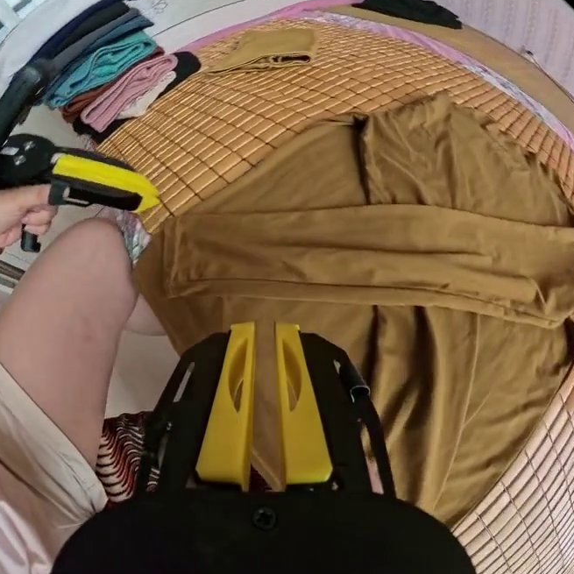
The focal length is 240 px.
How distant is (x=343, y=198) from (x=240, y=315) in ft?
0.523

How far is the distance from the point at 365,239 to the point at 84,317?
0.327m

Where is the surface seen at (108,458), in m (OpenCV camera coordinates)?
(-0.225, 0.208, 0.205)

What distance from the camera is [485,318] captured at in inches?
7.44

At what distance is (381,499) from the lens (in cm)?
4.0

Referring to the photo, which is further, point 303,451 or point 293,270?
point 293,270

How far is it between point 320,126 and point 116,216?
332 millimetres

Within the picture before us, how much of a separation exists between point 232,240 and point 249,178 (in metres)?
0.088

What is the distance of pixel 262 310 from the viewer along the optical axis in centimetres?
21.9

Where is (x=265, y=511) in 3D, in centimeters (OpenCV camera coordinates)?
(-0.4, 4.8, 3.8)

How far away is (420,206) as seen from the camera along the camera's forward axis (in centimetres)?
23.5

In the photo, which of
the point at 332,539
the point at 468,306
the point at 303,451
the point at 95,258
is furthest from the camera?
the point at 95,258

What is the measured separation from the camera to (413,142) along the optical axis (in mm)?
276

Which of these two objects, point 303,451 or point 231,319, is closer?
point 303,451

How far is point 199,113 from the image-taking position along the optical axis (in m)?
0.363

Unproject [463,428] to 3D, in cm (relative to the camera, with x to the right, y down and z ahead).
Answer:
(15.7, 11.4, 15.8)

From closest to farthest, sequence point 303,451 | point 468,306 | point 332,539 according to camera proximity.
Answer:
point 332,539
point 303,451
point 468,306

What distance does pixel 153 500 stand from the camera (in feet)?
0.118

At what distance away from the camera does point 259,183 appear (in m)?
0.275

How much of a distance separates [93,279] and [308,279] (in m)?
0.266

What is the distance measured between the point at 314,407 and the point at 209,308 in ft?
0.595

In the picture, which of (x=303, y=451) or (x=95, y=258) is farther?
(x=95, y=258)

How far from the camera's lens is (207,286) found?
0.779ft
